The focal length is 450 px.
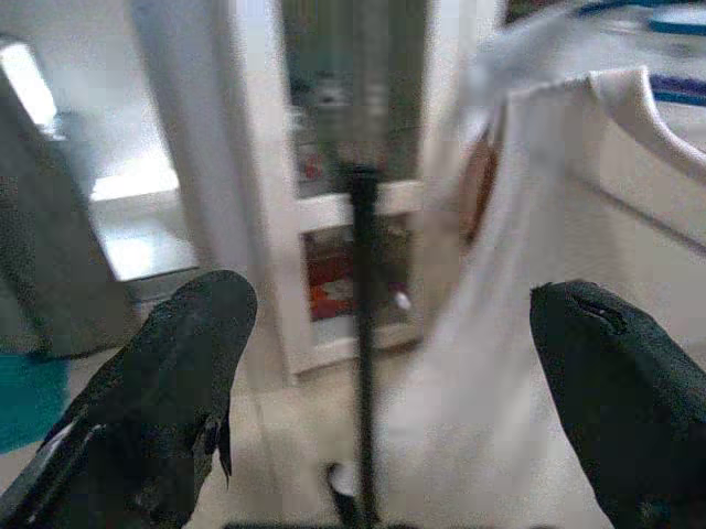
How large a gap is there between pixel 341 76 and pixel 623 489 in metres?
0.815

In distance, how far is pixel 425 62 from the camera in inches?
30.14

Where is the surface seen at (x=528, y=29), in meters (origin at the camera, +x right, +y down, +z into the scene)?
(0.143, -0.198, 0.376)

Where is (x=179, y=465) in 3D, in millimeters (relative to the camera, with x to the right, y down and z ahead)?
(-26, 29, 65)

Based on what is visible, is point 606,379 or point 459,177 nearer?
point 606,379

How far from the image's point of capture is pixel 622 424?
7.1 cm

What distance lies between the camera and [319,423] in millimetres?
941

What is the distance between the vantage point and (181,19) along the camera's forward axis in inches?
33.47

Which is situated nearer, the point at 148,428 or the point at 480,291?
the point at 148,428

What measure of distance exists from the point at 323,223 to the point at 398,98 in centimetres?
26.4

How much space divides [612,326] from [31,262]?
1.053m

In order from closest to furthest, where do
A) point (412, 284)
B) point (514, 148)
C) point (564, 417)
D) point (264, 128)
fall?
point (564, 417)
point (514, 148)
point (264, 128)
point (412, 284)

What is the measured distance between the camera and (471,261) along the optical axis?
1.654 ft

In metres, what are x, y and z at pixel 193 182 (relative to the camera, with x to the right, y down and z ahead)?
(-0.382, -0.192, 1.042)

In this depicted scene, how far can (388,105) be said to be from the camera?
822 millimetres

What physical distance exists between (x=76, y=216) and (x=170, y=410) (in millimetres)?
979

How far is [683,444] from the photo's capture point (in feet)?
0.197

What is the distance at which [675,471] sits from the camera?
6.1cm

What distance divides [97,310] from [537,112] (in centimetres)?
97.7

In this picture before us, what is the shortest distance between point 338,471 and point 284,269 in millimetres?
395

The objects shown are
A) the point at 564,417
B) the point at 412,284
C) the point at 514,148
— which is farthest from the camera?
the point at 412,284

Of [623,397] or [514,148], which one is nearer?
[623,397]

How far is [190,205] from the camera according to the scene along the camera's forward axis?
1.093 meters
